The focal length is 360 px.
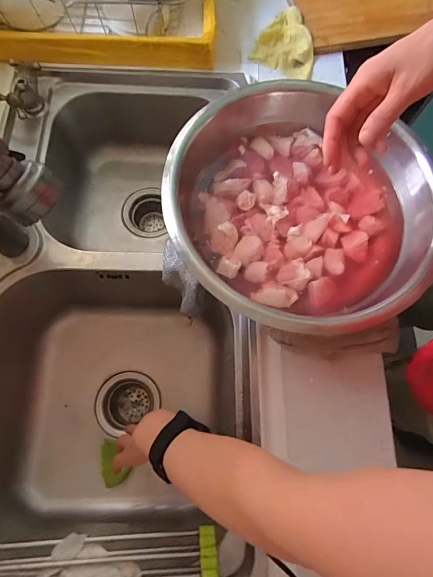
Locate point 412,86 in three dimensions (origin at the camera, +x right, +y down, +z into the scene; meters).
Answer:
(0.161, -0.167, 0.295)

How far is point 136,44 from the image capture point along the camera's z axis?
57.6cm

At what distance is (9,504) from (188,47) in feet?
2.475

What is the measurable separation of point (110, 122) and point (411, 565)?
0.721 metres

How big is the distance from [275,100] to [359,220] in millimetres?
203

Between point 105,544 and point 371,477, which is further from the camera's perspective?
point 105,544

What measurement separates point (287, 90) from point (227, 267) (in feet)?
0.860

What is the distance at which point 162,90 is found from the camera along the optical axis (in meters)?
0.619

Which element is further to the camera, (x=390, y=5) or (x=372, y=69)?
(x=390, y=5)

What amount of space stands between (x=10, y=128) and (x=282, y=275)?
1.578 ft

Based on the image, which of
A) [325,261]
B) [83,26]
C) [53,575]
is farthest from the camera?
[83,26]

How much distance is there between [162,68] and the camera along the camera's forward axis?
61.4 cm

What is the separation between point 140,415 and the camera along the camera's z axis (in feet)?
2.182

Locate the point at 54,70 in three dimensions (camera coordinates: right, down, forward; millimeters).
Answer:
(-267, -360, 599)

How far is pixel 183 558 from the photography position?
388 millimetres

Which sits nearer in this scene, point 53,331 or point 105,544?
point 105,544

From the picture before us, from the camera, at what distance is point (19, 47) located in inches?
22.78

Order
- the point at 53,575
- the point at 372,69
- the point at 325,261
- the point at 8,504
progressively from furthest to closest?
1. the point at 8,504
2. the point at 325,261
3. the point at 53,575
4. the point at 372,69

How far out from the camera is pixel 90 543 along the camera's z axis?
0.389 metres

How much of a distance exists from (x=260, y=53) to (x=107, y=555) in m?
0.759

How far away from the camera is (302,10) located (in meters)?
0.637

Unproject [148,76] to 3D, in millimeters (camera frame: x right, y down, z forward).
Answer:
(-114, -359, 610)

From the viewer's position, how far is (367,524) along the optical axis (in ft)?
0.652
